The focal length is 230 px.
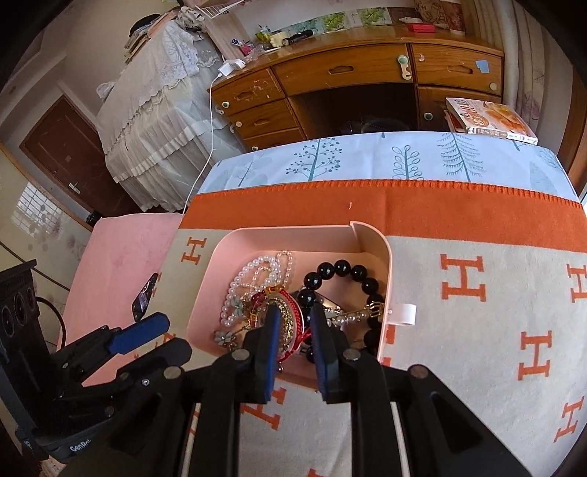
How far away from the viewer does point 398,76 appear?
0.505 m

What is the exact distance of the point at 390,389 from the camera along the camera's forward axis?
0.063 m

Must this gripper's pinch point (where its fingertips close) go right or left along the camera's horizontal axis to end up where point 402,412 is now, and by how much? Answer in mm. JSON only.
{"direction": "right", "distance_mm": 35}

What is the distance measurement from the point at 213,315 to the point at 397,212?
22.4cm

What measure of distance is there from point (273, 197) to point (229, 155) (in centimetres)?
95.7

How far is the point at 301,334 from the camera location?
0.158m

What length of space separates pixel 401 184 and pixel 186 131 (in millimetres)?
1076

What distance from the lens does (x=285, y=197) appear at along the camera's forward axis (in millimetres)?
288

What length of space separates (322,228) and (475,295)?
5.99 inches

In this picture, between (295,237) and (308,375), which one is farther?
(295,237)

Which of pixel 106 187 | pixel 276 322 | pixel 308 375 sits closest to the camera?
pixel 276 322

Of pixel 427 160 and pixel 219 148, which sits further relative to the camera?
pixel 219 148

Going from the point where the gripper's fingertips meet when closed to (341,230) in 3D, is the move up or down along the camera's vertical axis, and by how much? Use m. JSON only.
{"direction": "up", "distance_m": 0.055}

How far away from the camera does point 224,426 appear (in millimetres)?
44

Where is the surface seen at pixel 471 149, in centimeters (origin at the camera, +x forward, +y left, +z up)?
(20.9, -24.0, 14.0)

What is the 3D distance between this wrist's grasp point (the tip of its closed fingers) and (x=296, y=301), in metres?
0.051

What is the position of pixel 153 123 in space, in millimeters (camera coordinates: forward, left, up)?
(893, 766, 705)

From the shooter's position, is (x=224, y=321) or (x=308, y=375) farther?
(x=224, y=321)

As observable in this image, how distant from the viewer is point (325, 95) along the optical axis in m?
0.878

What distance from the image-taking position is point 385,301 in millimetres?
136

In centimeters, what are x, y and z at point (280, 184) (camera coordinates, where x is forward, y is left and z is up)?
(31.0, 1.9, 9.8)

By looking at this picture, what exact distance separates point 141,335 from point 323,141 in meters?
0.348

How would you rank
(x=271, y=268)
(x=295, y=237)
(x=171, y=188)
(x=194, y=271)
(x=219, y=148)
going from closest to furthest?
1. (x=295, y=237)
2. (x=271, y=268)
3. (x=194, y=271)
4. (x=219, y=148)
5. (x=171, y=188)

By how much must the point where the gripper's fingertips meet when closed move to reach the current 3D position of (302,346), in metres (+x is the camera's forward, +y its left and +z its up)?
(0.034, -0.006, -0.036)

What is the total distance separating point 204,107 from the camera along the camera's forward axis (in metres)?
0.876

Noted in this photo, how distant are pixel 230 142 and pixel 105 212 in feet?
7.876

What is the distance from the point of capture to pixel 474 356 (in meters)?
0.125
